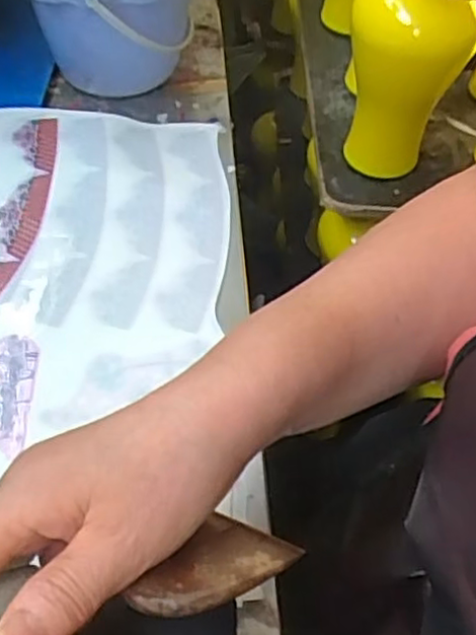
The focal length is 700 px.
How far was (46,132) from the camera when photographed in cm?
56.2

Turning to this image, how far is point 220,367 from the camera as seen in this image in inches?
10.77

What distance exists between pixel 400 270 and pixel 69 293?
236mm

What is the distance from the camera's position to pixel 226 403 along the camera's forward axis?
0.259 meters

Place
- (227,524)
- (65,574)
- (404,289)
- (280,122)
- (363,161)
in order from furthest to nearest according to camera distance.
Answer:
1. (280,122)
2. (363,161)
3. (404,289)
4. (227,524)
5. (65,574)

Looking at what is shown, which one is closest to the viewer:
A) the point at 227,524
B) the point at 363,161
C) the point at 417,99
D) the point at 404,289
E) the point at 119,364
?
the point at 227,524

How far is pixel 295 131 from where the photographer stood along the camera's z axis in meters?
1.298

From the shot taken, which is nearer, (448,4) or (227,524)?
(227,524)

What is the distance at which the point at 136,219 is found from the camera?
1.702ft

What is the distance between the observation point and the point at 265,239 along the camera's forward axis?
1.302 metres

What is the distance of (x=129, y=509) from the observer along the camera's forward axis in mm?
238

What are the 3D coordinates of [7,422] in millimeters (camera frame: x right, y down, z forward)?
(-136, 62, 400)

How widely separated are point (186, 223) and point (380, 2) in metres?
0.246

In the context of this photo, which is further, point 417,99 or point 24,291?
point 417,99

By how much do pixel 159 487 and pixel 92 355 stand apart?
0.677ft

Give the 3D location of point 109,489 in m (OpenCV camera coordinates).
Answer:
(-0.045, 0.060, 0.239)

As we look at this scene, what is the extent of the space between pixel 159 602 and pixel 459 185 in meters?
0.264

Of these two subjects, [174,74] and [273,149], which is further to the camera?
[273,149]

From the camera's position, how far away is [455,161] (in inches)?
28.40

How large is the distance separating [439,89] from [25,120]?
13.48 inches

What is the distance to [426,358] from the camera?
0.341m

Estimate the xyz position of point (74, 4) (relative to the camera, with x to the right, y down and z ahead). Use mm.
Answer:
(-121, -230, 522)

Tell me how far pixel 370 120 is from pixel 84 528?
1.648 feet
